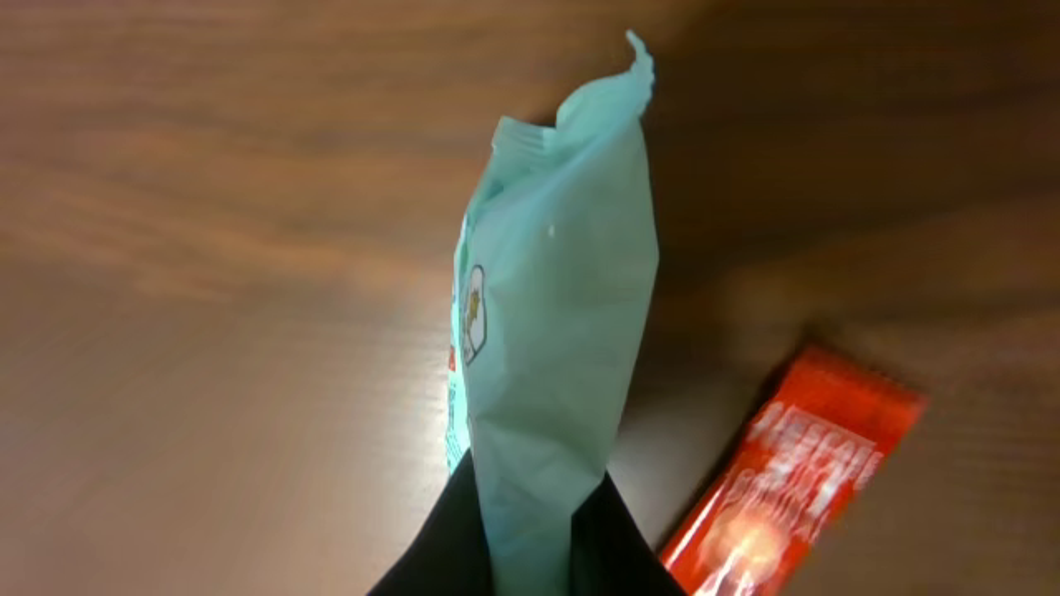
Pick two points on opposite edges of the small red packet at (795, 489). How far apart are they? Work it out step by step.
Physical size ≈ 2.8 cm
Endpoints: (739, 449), (834, 516)
Size in the image = √((834 - 739)² + (516 - 449)²) = 116 px
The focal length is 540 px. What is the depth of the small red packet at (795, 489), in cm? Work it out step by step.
Depth = focal length · physical size / size in the image = 540 · 2.8 / 116 = 13.0 cm
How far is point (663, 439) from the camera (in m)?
0.15
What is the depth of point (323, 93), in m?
0.15
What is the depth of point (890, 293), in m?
0.13
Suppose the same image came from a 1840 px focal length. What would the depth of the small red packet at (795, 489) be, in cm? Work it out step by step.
Depth = focal length · physical size / size in the image = 1840 · 2.8 / 116 = 44.4 cm
